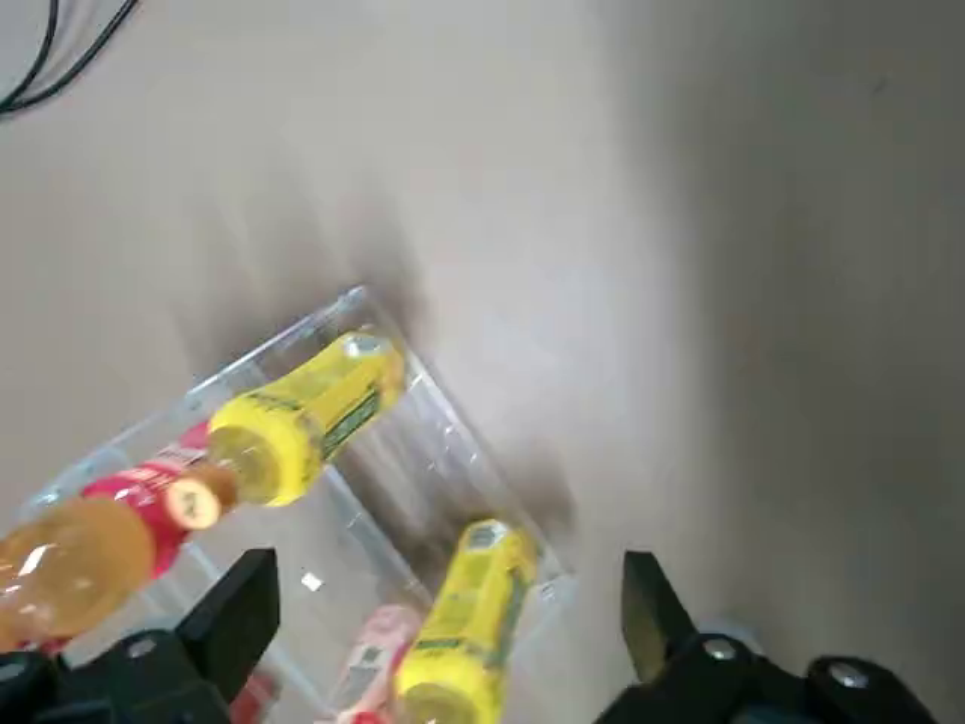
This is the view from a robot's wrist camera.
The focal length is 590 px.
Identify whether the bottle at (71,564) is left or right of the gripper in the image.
left
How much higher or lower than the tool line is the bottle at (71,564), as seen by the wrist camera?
down: 6 centimetres
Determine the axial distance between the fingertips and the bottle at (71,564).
about 12 centimetres
